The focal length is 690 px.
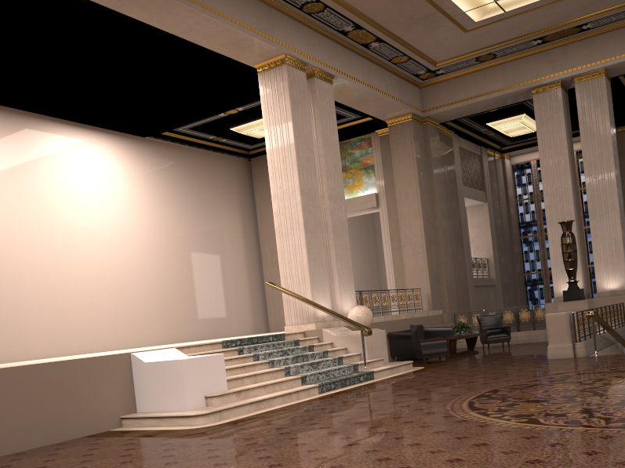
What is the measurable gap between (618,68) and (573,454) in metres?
14.7

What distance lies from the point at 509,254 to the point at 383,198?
6738 millimetres

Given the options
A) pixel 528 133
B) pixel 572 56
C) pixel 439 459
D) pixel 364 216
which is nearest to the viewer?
pixel 439 459

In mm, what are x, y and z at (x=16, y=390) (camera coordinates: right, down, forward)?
(-3367, 1765, 7742)

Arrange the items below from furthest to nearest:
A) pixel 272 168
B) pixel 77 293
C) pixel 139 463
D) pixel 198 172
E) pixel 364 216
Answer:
pixel 364 216 → pixel 198 172 → pixel 77 293 → pixel 272 168 → pixel 139 463

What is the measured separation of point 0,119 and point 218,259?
7.00 metres

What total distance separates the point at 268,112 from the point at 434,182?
21.4ft

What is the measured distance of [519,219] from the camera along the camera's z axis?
25169 millimetres

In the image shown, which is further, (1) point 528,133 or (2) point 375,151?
(1) point 528,133

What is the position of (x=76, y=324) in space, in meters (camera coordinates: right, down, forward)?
(-5.32, 2.03, 15.55)

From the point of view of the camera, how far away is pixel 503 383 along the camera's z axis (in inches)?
359

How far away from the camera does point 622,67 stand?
17.0 metres

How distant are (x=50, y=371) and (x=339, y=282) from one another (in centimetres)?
732

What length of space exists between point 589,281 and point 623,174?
12.2 feet

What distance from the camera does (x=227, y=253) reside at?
66.9 ft

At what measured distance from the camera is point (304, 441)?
620 cm

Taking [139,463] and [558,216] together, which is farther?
[558,216]

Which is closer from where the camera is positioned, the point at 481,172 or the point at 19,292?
the point at 19,292

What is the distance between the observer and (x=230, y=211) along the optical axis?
20866 millimetres

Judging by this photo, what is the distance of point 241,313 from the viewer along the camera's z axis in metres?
20.4

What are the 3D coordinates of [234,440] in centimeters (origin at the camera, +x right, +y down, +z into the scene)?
(-78, 205, 670)

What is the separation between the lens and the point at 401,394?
29.8 feet

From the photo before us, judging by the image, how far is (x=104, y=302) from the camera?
16329 millimetres
